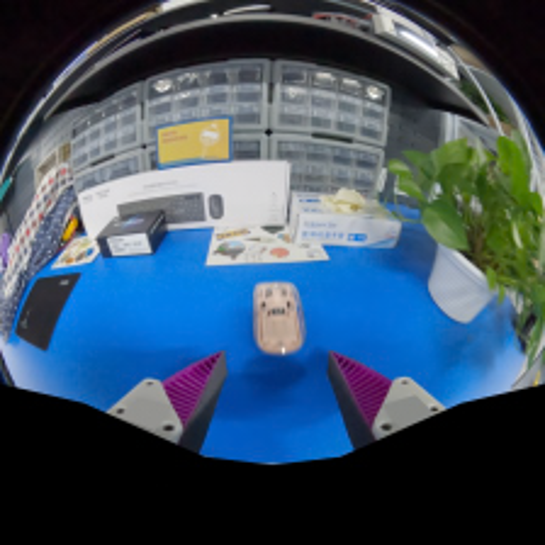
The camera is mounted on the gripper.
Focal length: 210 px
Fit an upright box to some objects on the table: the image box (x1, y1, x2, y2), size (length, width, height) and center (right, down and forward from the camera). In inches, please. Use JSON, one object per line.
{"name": "beige computer mouse", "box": [253, 282, 304, 355], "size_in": [3.9, 2.3, 0.8], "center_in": [0.3, 2.1, 9.9]}

